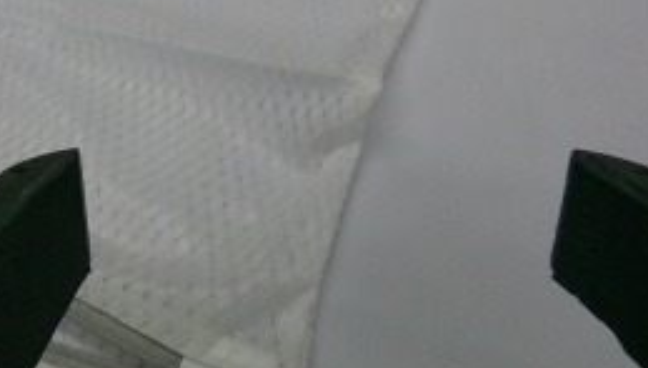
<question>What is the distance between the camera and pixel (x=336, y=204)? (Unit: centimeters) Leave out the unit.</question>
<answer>18.8</answer>
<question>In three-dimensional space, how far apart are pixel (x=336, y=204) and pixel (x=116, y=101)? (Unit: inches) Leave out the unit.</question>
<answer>3.8</answer>
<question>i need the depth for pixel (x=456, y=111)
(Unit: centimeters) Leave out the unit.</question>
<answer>22.3</answer>
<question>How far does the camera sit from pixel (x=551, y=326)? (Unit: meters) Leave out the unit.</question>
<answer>0.171</answer>
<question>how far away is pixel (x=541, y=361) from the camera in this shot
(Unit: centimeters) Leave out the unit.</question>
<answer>16.4</answer>
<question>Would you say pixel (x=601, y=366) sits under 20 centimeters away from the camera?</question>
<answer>Yes</answer>
